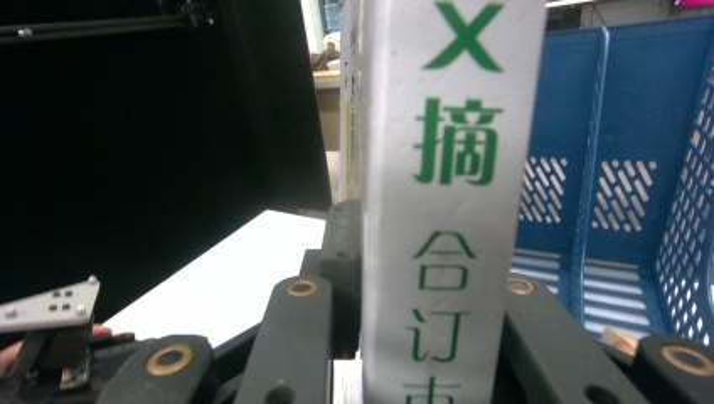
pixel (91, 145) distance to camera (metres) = 1.163
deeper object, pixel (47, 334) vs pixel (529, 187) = pixel (529, 187)
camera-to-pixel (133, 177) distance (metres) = 1.294
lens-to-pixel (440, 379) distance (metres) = 0.061
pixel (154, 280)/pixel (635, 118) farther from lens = pixel (154, 280)
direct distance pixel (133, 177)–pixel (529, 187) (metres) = 1.313
